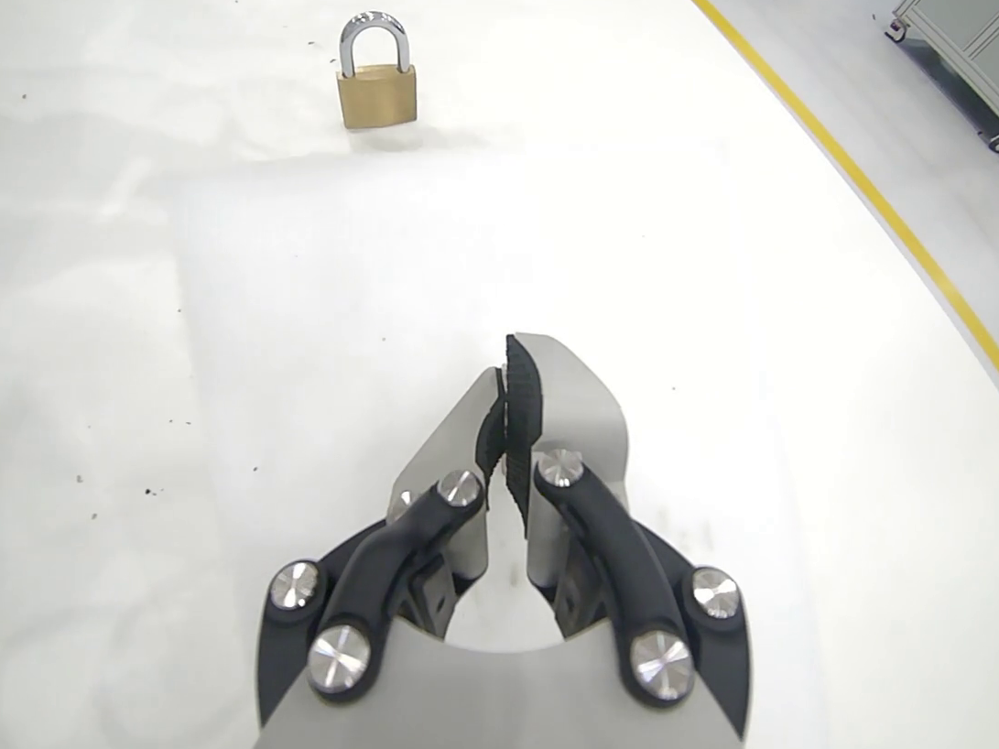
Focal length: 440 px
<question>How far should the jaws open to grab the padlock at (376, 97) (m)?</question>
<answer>0.043</answer>
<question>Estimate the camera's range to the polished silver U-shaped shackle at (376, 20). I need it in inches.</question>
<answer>9.1</answer>
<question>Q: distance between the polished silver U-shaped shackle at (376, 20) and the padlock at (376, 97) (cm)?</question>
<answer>3.8</answer>
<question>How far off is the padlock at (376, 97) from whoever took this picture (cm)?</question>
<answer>25.3</answer>
